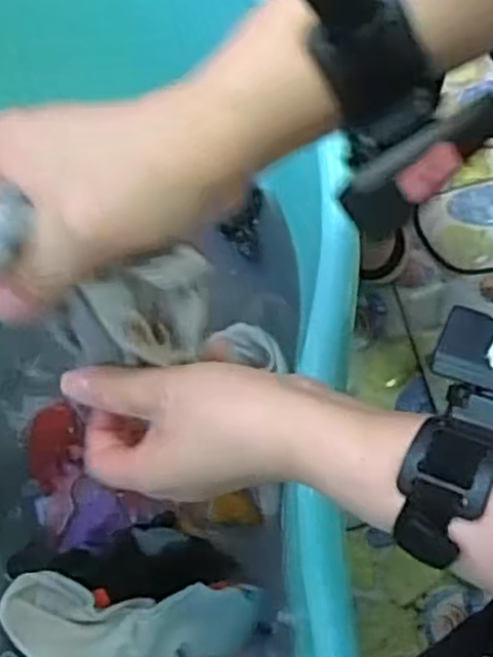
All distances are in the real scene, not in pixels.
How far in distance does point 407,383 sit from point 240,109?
490 mm

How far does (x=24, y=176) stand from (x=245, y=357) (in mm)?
385

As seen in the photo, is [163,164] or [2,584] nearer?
[163,164]

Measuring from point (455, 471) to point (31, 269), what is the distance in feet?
0.568

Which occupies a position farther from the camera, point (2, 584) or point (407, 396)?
point (407, 396)

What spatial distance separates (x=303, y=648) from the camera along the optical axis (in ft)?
1.926

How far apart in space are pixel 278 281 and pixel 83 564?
28.5 centimetres

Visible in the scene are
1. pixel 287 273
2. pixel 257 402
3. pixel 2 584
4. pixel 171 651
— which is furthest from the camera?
pixel 287 273

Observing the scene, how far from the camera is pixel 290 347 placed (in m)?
0.695

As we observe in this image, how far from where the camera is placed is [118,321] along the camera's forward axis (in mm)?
333

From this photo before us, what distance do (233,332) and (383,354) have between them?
16.7cm

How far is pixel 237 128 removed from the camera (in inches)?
11.86

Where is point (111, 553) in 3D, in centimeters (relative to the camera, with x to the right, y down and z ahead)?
(-10.4, 17.4, 61.7)

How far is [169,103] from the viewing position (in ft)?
1.003

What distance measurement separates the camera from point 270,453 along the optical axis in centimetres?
32.9

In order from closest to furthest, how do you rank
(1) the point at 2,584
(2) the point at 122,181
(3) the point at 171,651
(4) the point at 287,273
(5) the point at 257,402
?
(2) the point at 122,181 → (5) the point at 257,402 → (3) the point at 171,651 → (1) the point at 2,584 → (4) the point at 287,273

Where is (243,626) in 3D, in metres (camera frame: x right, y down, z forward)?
(-0.003, 0.228, 0.595)

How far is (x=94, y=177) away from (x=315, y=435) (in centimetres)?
12.5

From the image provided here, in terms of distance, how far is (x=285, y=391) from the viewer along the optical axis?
0.333 metres

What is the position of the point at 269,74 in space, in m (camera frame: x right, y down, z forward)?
(0.009, -0.087, 0.297)

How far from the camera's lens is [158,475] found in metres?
0.353

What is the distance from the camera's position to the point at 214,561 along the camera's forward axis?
2.039ft

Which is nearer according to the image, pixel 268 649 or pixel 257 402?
pixel 257 402
